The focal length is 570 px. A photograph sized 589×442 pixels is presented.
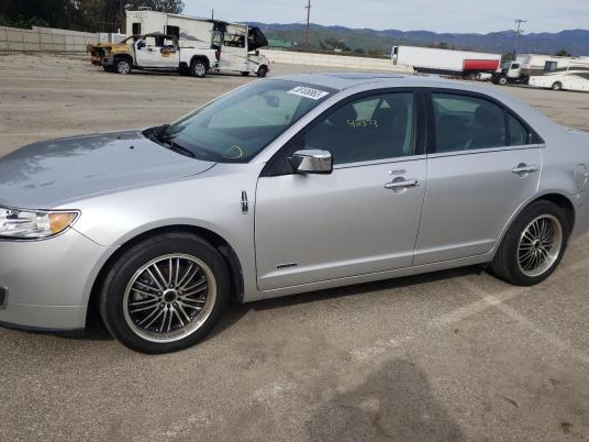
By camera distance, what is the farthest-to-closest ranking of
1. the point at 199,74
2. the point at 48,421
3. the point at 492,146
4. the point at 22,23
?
the point at 22,23, the point at 199,74, the point at 492,146, the point at 48,421

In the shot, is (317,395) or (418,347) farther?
(418,347)

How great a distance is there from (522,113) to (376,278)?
1.84 meters

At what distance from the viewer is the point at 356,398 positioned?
3.05 metres

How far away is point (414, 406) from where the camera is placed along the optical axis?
3.03 m

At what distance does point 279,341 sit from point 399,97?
191cm

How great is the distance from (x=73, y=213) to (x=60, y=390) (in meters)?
0.92

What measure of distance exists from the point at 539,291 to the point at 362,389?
2.29m

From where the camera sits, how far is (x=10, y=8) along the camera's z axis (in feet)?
215

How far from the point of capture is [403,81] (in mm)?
4187

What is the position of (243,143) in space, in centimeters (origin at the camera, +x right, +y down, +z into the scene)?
(-34, -51, 372)

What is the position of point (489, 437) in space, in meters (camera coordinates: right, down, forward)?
(0.96, 1.07, 2.83)

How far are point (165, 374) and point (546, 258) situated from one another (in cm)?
335

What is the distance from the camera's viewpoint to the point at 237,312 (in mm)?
3917

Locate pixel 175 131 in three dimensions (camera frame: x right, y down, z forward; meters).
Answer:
(-0.91, -0.68, 4.32)

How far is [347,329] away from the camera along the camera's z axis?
3.80 meters

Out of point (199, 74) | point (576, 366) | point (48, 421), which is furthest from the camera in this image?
point (199, 74)

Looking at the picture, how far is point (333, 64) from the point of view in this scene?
61.6 m

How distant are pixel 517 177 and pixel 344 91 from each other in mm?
1529

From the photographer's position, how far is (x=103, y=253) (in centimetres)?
299

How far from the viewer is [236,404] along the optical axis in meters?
2.93

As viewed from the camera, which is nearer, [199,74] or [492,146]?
[492,146]
